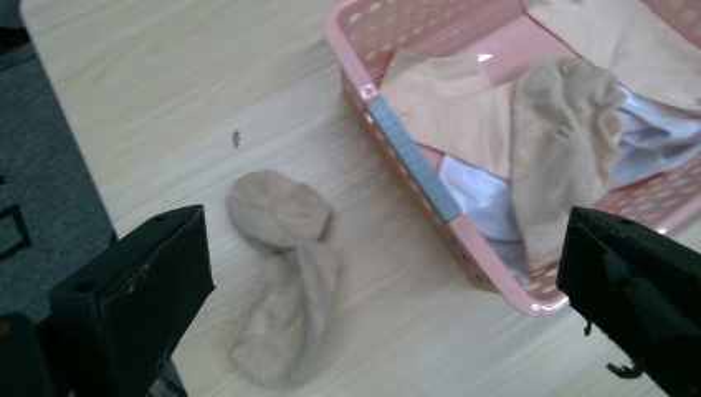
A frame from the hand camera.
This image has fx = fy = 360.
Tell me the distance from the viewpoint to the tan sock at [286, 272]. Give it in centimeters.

24.8 cm

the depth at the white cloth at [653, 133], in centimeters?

25.0 cm

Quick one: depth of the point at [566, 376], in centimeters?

25.0 cm

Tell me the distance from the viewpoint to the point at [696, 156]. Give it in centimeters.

25.4 cm

